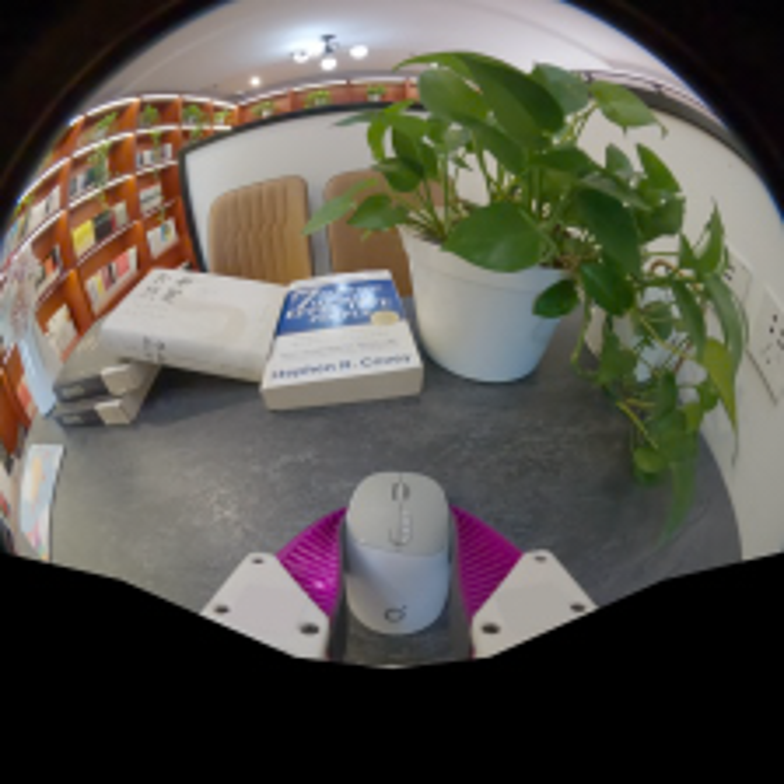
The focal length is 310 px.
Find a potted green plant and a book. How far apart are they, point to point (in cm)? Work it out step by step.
Potted green plant: at (484, 288), depth ~ 20.0 cm
Book: at (337, 337), depth ~ 28.7 cm
Offset across the image ~ 11.9 cm
Depth offset = 28.7 - 20.0 = 8.7 cm
Distance = sqrt(offset across the image**2 + depth offset**2) = sqrt(11.9**2 + 8.7**2) = 14.7 cm
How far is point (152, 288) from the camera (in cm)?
26.6
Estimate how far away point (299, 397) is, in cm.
25.6
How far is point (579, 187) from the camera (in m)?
0.099
